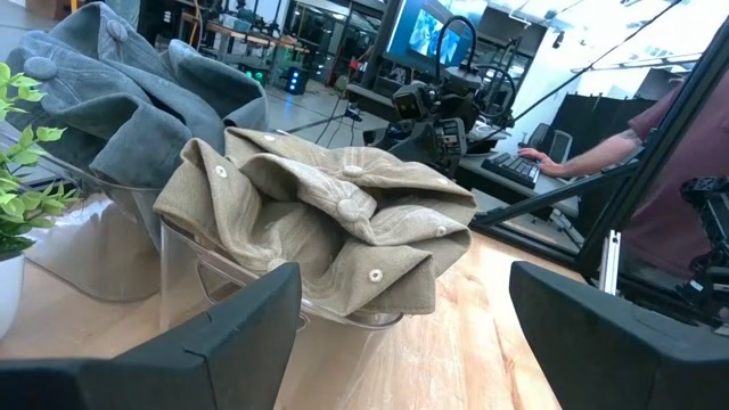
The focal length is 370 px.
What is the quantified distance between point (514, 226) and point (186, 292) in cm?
71.2

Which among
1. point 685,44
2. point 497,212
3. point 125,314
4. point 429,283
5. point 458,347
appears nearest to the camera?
point 429,283

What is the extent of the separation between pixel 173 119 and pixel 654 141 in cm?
76.1

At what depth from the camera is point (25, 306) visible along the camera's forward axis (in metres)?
0.258

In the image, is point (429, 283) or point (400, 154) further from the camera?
point (400, 154)

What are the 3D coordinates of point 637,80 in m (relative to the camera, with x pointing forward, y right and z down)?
(4.594, 3.400, -1.621)

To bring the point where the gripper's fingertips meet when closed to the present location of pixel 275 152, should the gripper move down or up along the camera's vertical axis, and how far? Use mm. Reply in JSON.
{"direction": "up", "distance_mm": 62}

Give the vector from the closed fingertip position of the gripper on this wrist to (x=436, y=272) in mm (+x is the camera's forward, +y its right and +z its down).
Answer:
(135, 36, 23)

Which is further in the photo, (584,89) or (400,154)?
(584,89)

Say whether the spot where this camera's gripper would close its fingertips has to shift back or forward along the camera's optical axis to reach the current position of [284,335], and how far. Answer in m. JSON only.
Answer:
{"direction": "back", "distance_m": 0.019}

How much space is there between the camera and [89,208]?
0.371 metres

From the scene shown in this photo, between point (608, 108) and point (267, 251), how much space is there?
17.601 ft

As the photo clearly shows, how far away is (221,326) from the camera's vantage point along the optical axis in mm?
68

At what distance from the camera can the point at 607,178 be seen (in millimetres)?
680

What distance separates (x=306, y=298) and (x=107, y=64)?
0.773 ft

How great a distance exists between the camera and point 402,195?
30.6 centimetres

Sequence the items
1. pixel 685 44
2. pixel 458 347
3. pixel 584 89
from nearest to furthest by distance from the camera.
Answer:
pixel 458 347 → pixel 685 44 → pixel 584 89

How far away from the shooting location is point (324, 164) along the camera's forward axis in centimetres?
31.6

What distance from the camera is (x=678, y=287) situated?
785mm

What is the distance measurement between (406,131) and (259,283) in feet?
1.720

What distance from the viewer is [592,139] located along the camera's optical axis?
4.528 metres

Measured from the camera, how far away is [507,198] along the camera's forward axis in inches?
40.95

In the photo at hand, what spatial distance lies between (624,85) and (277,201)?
579.4 cm

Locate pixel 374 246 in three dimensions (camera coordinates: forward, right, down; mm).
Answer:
(238, 4, 24)

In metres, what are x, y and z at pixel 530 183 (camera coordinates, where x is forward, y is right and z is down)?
(1.020, 0.452, -0.069)

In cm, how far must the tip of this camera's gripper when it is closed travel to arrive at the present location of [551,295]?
4.1

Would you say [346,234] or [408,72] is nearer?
[346,234]
